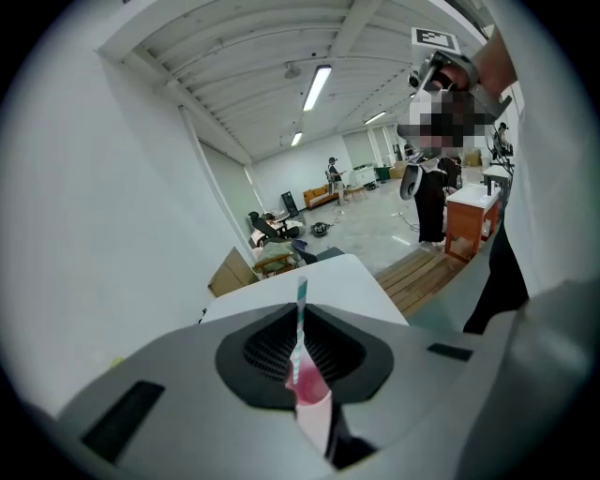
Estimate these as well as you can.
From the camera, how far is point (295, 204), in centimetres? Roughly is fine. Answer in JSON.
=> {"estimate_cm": 546}
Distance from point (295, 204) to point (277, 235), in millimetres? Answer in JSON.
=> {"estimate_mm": 2959}
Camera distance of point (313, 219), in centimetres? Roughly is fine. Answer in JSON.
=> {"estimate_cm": 452}
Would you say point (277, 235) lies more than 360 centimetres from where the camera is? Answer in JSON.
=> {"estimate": false}
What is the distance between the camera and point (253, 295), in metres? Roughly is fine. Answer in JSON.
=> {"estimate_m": 0.48}
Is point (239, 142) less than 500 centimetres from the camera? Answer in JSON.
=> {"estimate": true}
